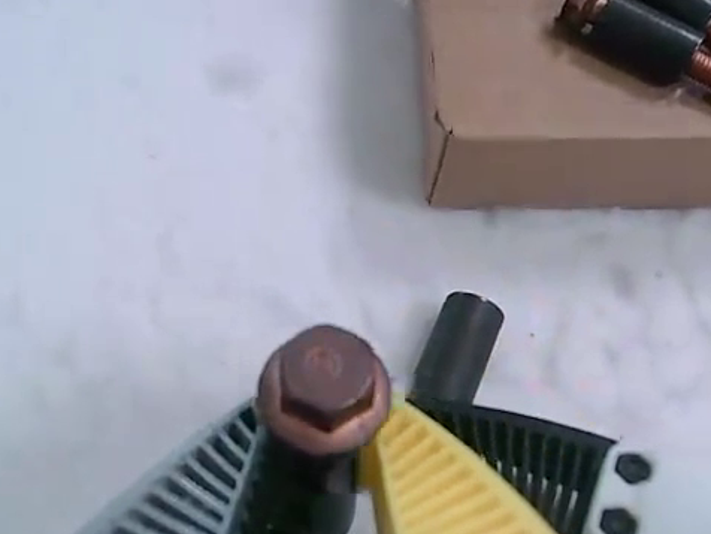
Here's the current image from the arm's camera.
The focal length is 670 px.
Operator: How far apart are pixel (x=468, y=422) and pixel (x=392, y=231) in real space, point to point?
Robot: 8.6 cm or so.
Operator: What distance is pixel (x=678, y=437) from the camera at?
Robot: 18.4 cm from the camera.
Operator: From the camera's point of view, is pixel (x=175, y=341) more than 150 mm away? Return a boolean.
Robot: True
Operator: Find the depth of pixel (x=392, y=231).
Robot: That's 20.5 cm.
